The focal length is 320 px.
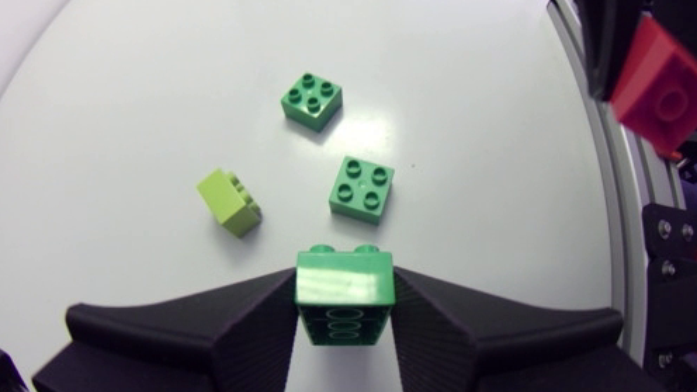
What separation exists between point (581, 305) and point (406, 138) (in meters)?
0.176

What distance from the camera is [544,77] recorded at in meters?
0.242

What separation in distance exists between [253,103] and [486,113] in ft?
0.597

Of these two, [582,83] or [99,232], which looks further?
[582,83]

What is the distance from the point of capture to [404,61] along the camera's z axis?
0.807 ft

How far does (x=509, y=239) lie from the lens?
0.190 m

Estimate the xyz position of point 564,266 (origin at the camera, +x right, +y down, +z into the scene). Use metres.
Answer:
(0.150, 0.049, 0.181)

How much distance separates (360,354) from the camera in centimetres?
16.8

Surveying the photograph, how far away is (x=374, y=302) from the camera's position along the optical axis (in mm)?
100

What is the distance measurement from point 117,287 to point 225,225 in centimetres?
11.2

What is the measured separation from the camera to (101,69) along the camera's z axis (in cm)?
26.8

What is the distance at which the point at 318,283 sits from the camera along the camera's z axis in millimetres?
102

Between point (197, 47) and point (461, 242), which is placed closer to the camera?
point (461, 242)

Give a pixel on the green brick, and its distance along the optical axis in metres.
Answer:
(344,294), 0.101 metres

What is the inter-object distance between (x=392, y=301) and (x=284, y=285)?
0.035 meters

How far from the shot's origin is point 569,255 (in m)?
0.184

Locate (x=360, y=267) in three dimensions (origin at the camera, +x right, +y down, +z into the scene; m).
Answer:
(0.004, 0.024, 0.106)

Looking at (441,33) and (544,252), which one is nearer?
(544,252)
